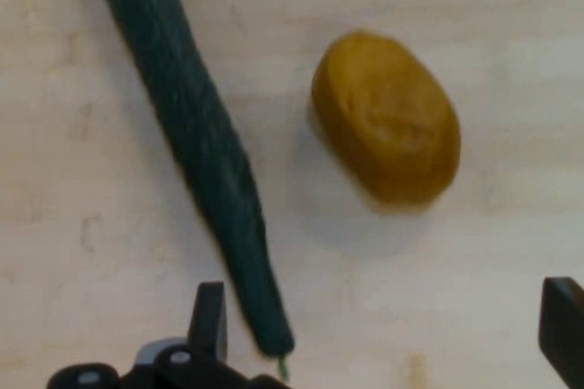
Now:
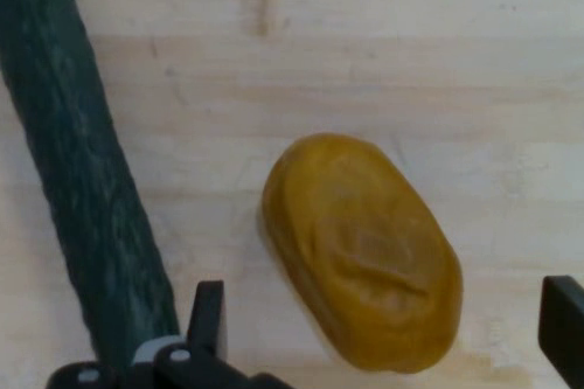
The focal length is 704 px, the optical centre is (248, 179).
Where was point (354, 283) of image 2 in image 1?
[381, 130]
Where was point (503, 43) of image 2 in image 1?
out of view
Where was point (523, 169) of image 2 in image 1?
[507, 60]
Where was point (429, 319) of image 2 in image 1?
[435, 152]
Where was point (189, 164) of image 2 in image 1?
[253, 76]
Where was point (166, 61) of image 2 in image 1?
[230, 2]
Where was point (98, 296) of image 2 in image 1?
[197, 163]
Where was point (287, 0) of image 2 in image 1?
out of view
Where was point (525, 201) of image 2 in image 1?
[508, 82]
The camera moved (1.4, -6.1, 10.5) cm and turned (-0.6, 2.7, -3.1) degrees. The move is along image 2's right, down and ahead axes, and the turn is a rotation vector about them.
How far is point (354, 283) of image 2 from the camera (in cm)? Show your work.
In image 1: (381, 130)
Lens distortion: small
With the camera's turn undone = (381, 130) rotated by (0.6, -2.7, 3.1) degrees = (350, 129)
Disparity in y = 129 - 283 = -154 px
Pixels from centre = 129 - 179 = -50 px
Depth = (focal length * move down - pixels from centre * move ahead) / disparity = (704 * (-6.1) - (-50) * 10.5) / (-154) = (-4294.4 - (-525)) / (-154) = -3769.4 / (-154) = 24.5 cm
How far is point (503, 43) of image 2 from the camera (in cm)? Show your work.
In image 1: out of view, so can't triangulate
Depth by eye ~ 32.5 cm
